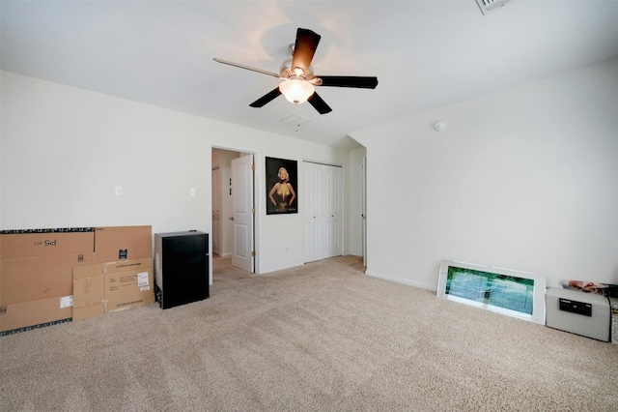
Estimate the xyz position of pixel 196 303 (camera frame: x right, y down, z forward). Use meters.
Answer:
(-1.42, 1.23, 2.94)

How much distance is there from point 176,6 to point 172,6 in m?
0.03

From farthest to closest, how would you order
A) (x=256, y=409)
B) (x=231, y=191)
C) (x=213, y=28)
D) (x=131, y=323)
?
(x=231, y=191)
(x=131, y=323)
(x=213, y=28)
(x=256, y=409)

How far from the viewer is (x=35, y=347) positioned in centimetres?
200

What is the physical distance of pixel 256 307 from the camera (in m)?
2.81

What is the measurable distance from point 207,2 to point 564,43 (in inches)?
114

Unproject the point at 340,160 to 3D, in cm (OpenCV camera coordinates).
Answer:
(75, -110, 559)

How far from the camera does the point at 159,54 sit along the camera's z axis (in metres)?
2.08

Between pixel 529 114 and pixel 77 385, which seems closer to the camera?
pixel 77 385

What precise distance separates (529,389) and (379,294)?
175 cm

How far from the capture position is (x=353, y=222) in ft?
18.8

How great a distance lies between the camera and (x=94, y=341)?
2094 mm

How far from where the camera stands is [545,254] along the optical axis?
2.59 m

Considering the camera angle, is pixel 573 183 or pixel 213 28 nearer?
pixel 213 28

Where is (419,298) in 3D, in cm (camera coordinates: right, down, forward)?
(147, 123, 310)

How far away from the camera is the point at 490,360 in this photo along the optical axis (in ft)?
6.07

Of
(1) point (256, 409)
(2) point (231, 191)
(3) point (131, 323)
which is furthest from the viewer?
(2) point (231, 191)

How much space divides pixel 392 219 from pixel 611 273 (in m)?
2.29

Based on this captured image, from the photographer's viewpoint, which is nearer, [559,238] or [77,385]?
[77,385]

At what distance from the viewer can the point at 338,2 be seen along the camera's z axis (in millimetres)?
1549

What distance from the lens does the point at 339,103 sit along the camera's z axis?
308cm

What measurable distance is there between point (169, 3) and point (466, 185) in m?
3.61

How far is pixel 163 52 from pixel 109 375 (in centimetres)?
260
